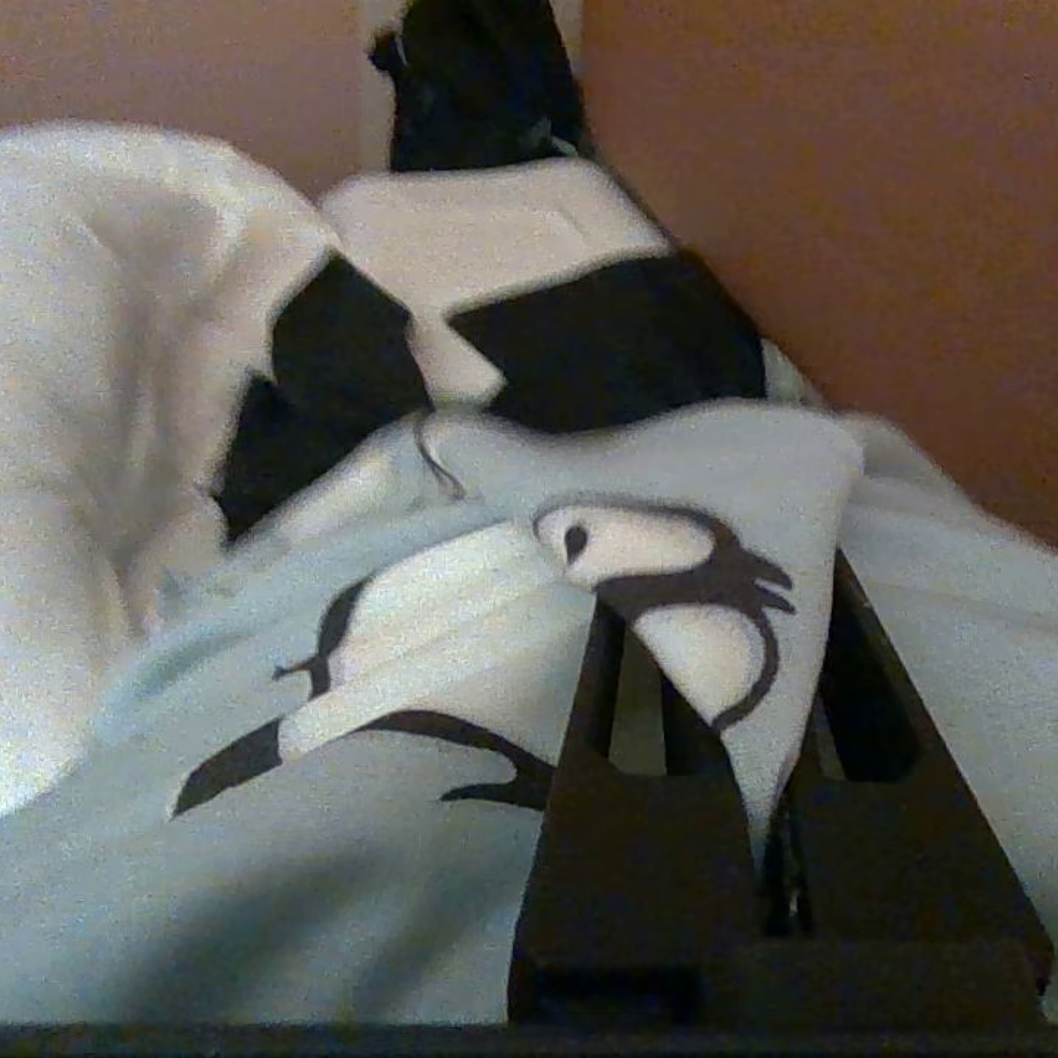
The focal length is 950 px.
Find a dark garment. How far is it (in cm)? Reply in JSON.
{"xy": [625, 343], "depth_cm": 77.1}
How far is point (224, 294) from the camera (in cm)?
89.6
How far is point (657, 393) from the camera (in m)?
0.73
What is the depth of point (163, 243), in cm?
85.1
